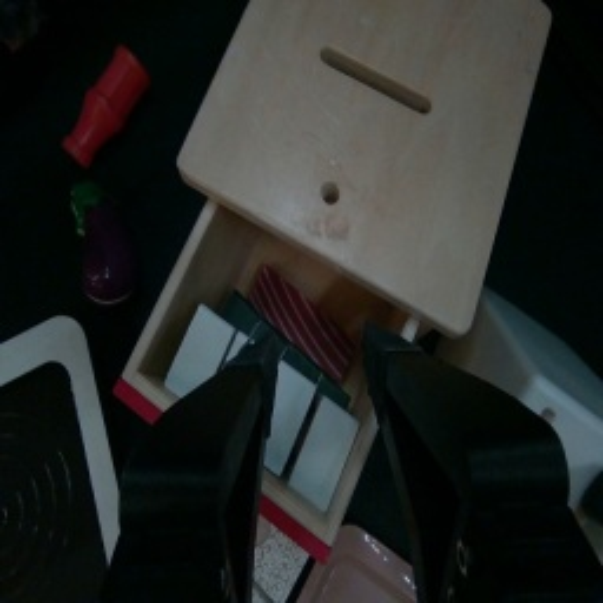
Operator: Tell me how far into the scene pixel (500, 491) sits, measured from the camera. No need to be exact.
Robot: Around 7 cm.
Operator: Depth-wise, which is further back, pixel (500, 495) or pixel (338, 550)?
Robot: Looks like pixel (338, 550).
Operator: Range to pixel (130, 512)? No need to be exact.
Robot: I'd say 7 cm.
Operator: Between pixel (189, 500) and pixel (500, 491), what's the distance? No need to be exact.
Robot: My estimate is 6 cm.
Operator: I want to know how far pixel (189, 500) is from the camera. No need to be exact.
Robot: Maybe 7 cm.
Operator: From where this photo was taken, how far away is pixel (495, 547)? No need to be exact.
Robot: 7 cm, roughly.
